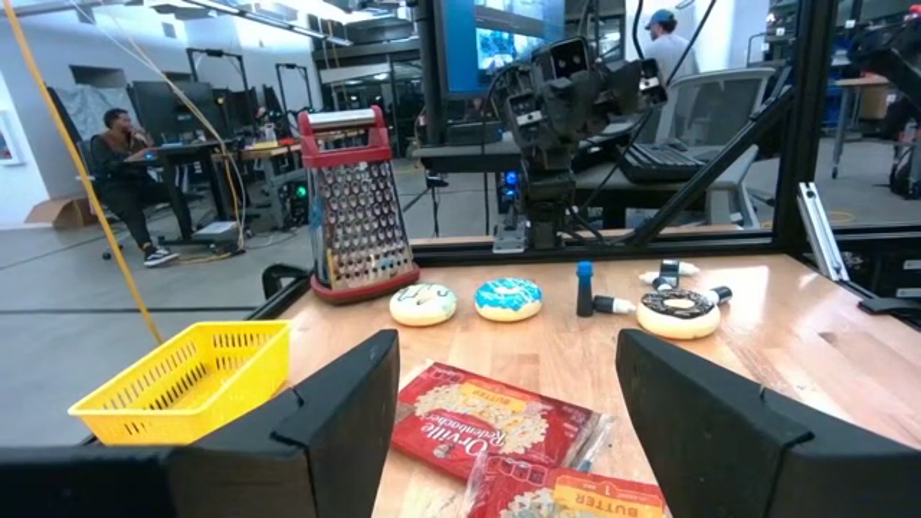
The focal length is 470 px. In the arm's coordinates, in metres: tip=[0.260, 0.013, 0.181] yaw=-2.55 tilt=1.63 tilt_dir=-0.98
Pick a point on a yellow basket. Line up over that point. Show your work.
Yellow basket: at (183, 415)
Where the gripper would land: below the picture
Error right in the picture ≈ -0.225 m
Error up in the picture ≈ 0.186 m
Picture right, in the arm's axes = (cos(yaw), sin(yaw)) = (cos(-2.55), sin(-2.55)) = (-0.830, -0.558)
Picture up, in the arm's axes = (-sin(yaw), cos(yaw)) = (0.558, -0.830)
Move = error right * picture right + error up * picture up = -0.225 * (-0.830, -0.558) + 0.186 * (0.558, -0.830) = (0.291, -0.029) m
Goal = tip + move = (0.260, 0.013) + (0.291, -0.029) = (0.551, -0.016) m
Distance to move = sqrt(0.291^2 + (-0.029)^2) = 0.292 m
Lined up before the move (within 0.02 m)? 0.292 >= 0.02, so no
